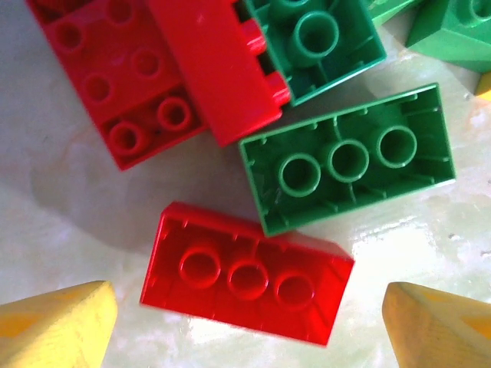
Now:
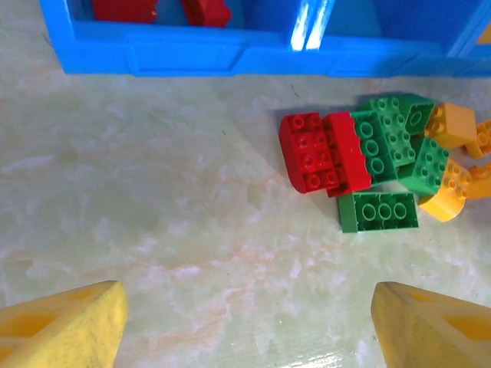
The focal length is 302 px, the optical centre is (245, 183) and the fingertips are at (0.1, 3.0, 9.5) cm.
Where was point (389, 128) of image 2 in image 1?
out of view
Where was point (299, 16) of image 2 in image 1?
out of view
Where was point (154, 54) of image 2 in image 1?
out of view
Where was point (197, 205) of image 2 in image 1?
out of view
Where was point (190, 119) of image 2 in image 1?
out of view
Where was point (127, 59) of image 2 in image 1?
out of view
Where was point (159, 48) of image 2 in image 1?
out of view
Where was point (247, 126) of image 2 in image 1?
out of view
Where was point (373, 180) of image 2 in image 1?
[302, 87]
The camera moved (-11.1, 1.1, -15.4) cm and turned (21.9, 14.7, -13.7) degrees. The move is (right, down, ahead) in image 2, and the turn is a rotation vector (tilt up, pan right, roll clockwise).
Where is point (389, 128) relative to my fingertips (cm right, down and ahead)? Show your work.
In image 1: out of view, so can't triangulate
Depth by eye ≈ 26.7 cm
Right of the camera = (x − centre x) × depth / focal length = (389 − 245) × 26.7 / 302 = 12.7 cm
Down from the camera = (y − centre y) × depth / focal length = (128 − 183) × 26.7 / 302 = -4.9 cm
From the fingertips = (right, down, depth) − fingertips = (12.7, -4.9, 26.7) − (0.1, 3.0, 9.5) = (12.6, -7.9, 17.2) cm
Is that point where the fingertips would close? no
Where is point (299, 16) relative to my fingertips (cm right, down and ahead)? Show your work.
In image 1: out of view, so can't triangulate
Depth by eye ≈ 18.9 cm
Right of the camera ≈ 3.4 cm
Down from the camera ≈ -10.6 cm
From the fingertips = (right, down, depth) − fingertips = (3.4, -10.6, 18.9) − (0.1, 3.0, 9.5) = (3.3, -13.6, 9.4) cm
Is that point where the fingertips would close? no
